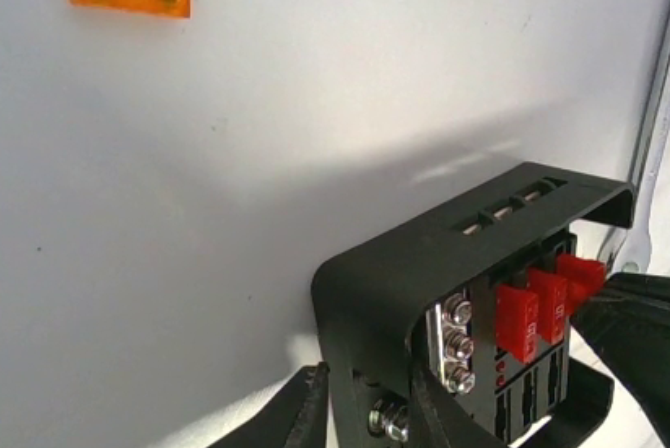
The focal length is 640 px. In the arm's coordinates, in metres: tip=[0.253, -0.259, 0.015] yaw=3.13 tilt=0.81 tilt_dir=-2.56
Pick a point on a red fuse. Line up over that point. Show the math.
Red fuse: at (516, 305)
Spot straight below the gripper: (338, 373)
Offset right in the image ~ 0.040 m
Offset up in the image ~ 0.012 m
Image right, in the arm's axes = (cos(yaw), sin(yaw)) = (cos(3.13), sin(3.13)) = (-1.000, 0.012)
Image up, in the arm's axes = (-sin(yaw), cos(yaw)) = (-0.012, -1.000)
Move = offset right * image right + offset up * image up = 0.040 * (-1.000, 0.012) + 0.012 * (-0.012, -1.000) = (-0.040, -0.012) m
Goal = tip + move = (0.253, -0.259) + (-0.040, -0.012) = (0.213, -0.271) m
Distance to move = sqrt((-0.040)**2 + (-0.012)**2) = 0.042 m
Lined up to begin with (within 0.02 m)? 0.042 >= 0.02, so no
